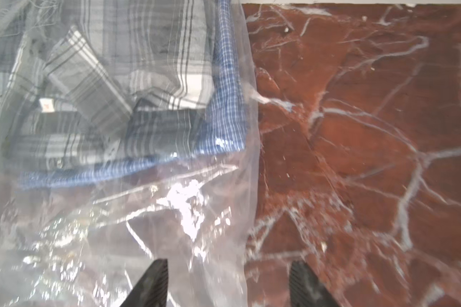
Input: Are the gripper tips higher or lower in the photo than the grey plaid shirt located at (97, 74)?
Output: Lower.
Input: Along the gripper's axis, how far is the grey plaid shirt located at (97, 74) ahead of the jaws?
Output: Approximately 20.0 centimetres.
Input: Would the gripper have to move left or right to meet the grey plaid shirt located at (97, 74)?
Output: Left.
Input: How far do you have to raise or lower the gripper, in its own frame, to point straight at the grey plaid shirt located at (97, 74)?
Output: Up 2.3 centimetres.
